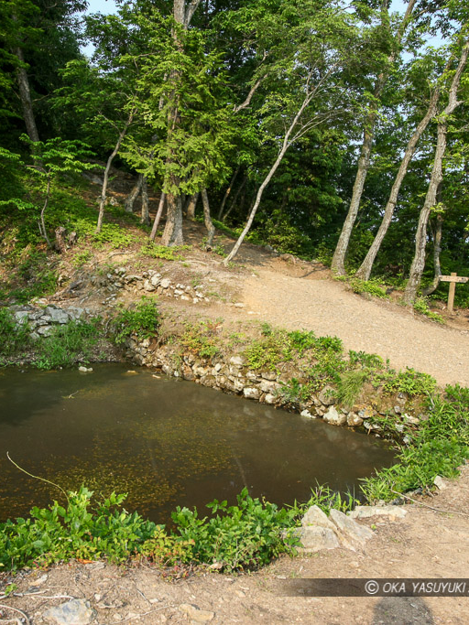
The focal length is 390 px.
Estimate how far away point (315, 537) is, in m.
3.348
